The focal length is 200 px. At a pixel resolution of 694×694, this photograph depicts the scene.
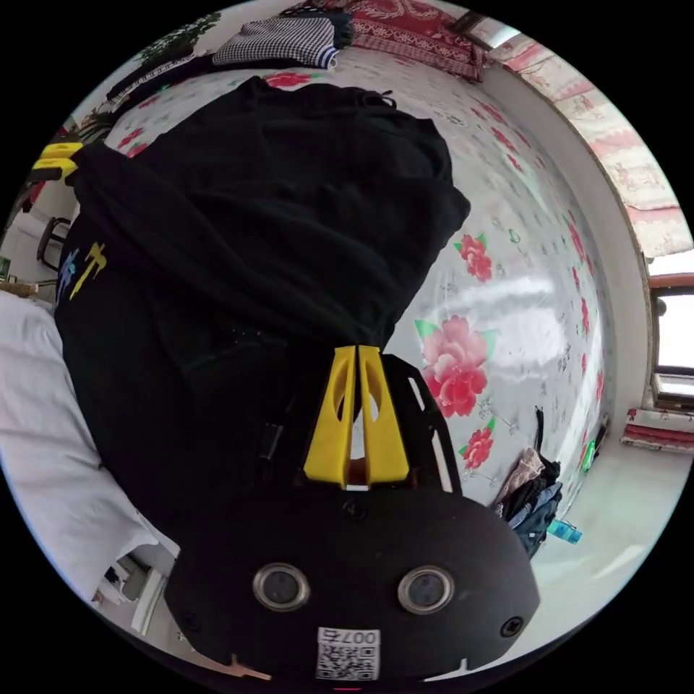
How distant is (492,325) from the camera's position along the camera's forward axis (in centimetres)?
28.2

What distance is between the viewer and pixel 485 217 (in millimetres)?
281

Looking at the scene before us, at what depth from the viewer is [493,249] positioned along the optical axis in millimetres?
283

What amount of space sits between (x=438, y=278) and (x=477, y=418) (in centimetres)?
22.7

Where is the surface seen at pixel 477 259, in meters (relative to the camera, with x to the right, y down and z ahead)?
(0.214, -0.155, 0.272)

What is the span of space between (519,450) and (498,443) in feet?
0.359

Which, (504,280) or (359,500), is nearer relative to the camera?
(359,500)

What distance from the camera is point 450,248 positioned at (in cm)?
25.8

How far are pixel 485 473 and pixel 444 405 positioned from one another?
21.0 cm

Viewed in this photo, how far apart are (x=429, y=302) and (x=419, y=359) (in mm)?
77

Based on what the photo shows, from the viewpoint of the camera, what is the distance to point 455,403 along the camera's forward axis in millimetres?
267

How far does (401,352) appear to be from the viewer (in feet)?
0.794

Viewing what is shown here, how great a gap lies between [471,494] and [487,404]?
0.187 meters

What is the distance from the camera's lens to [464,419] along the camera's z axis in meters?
0.273

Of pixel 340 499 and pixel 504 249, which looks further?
pixel 504 249

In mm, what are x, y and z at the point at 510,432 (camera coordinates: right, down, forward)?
(328, 159, 310)

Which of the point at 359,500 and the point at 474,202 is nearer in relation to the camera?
the point at 359,500

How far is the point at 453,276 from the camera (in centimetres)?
26.0

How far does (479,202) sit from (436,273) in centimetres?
23.0

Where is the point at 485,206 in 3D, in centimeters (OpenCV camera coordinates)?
(27.5, -29.3, 28.3)

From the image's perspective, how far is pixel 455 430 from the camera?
26.9cm
